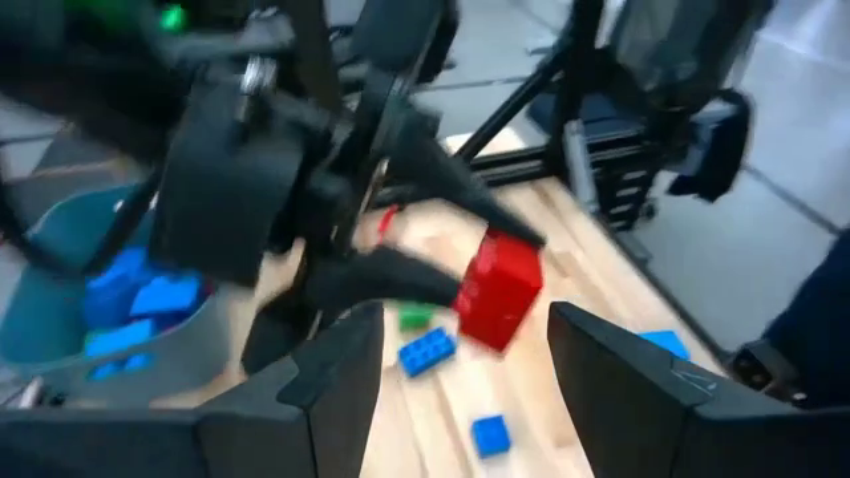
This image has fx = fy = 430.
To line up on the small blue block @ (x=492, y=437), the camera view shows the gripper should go down.
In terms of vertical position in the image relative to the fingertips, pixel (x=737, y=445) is further down.
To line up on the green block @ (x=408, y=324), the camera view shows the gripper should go down.
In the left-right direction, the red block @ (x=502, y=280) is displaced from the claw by 0.017 meters to the right.
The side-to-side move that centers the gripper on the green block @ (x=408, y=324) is 0.037 meters to the left.
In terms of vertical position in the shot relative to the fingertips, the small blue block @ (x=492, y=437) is further down.
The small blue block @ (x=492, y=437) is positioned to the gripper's right.
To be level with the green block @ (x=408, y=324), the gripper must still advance 0.371 meters.
